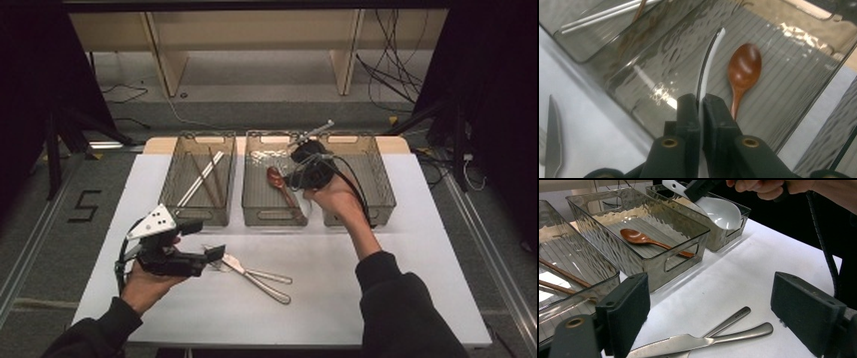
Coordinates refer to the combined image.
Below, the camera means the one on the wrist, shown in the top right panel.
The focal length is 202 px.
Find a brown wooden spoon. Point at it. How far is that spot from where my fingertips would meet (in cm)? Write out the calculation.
Where the fingertips would meet: pixel (696, 108), depth ≈ 11.2 cm
Brown wooden spoon: pixel (744, 73), depth ≈ 25.1 cm
Forward = object depth - fingertip depth = 25.1 - 11.2 = 13.9 cm
Right of the fingertips ≈ 7.0 cm
Down from the fingertips ≈ -3.5 cm
Total distance = √(forward² + right² + down²) = √(13.9² + 7.0² + (-3.5)²) = 16.0 cm
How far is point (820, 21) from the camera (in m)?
0.262
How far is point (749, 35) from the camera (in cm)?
29.4
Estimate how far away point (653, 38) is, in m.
0.259
